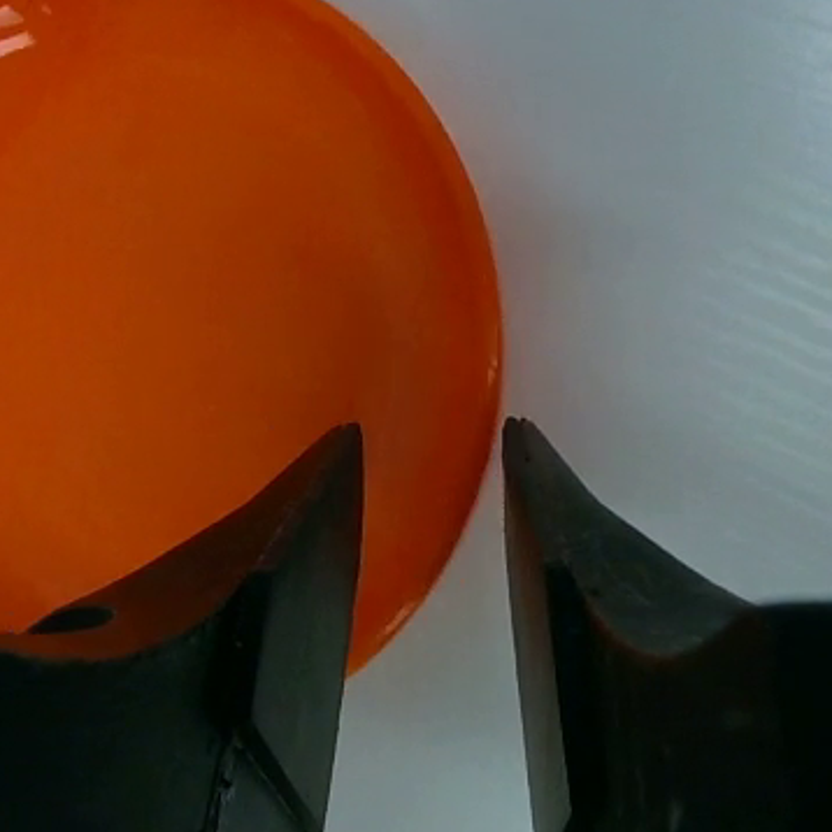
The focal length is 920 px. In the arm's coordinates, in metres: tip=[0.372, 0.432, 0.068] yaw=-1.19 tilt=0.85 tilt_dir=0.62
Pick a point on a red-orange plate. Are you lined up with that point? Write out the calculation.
Red-orange plate: at (135, 273)
Spot straight below the gripper: (460, 426)
Error right in the image: about -0.064 m
Error up in the image: about 0.029 m
Image right, in the arm's axes = (cos(yaw), sin(yaw)) = (cos(-1.19), sin(-1.19)) = (0.372, -0.928)
Image up, in the arm's axes = (-sin(yaw), cos(yaw)) = (0.928, 0.372)
Move = error right * image right + error up * image up = -0.064 * (0.372, -0.928) + 0.029 * (0.928, 0.372) = (0.003, 0.070) m
Target = tip + move = (0.372, 0.432) + (0.003, 0.070) = (0.375, 0.502) m
Length of the move = sqrt(0.003^2 + 0.070^2) = 0.070 m
Lined up (within 0.02 m)? 0.070 >= 0.02, so no
